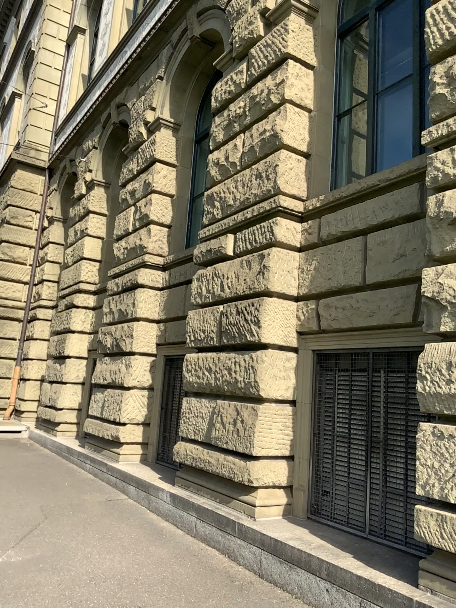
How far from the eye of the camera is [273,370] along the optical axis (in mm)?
4758

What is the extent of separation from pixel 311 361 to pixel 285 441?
2.62ft

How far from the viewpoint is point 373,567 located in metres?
3.40

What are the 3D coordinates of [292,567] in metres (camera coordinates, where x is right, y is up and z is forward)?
(0.49, -2.02, 3.81)

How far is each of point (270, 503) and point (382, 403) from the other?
1.35 meters

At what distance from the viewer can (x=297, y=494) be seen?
4730 mm

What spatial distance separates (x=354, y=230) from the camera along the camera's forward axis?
4.57 metres

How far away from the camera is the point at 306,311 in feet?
16.1

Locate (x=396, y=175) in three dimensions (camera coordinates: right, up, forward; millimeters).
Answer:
(1408, 1011, 4242)

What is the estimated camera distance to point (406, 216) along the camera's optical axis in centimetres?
410

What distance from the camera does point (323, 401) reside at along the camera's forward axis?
15.8 ft

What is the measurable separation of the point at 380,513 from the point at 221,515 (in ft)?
4.77

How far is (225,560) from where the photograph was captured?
427 cm

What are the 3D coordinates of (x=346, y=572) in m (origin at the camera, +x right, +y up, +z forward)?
(0.80, -1.83, 3.39)

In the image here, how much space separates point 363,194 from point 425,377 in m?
1.93

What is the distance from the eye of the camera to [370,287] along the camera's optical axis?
4.29 meters
